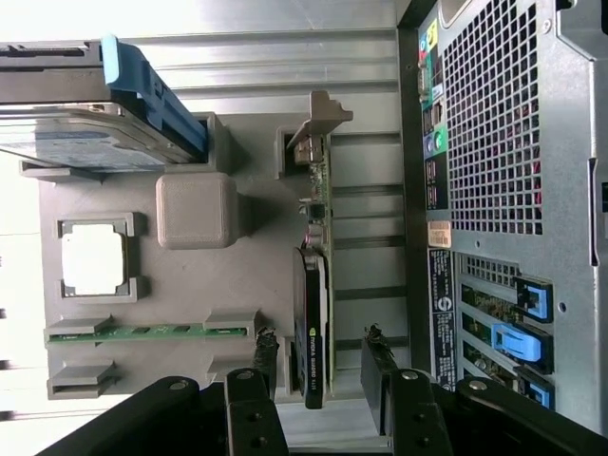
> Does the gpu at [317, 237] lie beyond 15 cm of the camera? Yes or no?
Yes
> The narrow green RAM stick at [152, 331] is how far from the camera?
About 26.6 cm
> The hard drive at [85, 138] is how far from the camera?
About 16.9 cm
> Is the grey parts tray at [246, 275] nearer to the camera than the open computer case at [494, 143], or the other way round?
The open computer case
